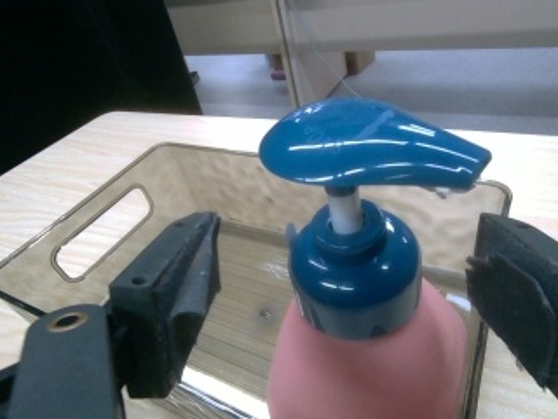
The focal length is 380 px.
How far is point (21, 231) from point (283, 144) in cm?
42.5

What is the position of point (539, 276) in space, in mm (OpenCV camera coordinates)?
(52, 13, 71)

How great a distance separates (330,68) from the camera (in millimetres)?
1821

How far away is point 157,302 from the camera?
2.70 inches

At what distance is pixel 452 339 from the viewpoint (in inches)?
3.85

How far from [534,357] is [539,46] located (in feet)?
4.73

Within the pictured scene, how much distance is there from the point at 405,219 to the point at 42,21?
126.7cm

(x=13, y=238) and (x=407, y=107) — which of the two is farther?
(x=407, y=107)

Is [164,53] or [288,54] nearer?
[164,53]

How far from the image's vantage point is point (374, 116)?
0.242 ft

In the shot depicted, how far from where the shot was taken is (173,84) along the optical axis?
1.35 m

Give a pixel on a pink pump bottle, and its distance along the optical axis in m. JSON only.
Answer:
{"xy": [368, 358], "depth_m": 0.102}

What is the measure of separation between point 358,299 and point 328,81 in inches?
72.75

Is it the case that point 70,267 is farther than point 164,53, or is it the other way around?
point 164,53

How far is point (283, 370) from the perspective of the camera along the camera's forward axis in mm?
122

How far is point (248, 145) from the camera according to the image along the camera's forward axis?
0.44 metres

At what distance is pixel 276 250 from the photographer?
299 millimetres

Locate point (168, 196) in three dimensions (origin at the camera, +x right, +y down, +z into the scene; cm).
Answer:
(-9.2, -1.1, 32.8)
